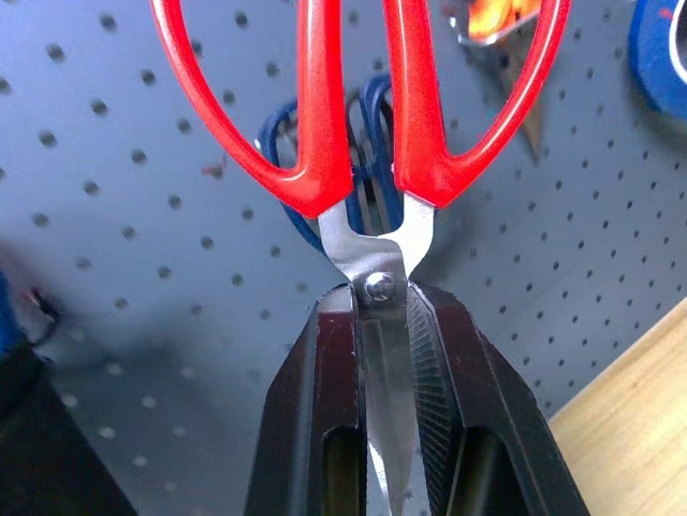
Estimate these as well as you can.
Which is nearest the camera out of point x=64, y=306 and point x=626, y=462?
Point x=64, y=306
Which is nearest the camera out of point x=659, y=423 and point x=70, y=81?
Point x=70, y=81
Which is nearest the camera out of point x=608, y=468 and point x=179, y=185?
Point x=179, y=185
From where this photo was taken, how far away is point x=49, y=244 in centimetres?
18.1 centimeters
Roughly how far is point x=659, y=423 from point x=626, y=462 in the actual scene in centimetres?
3.6 centimeters
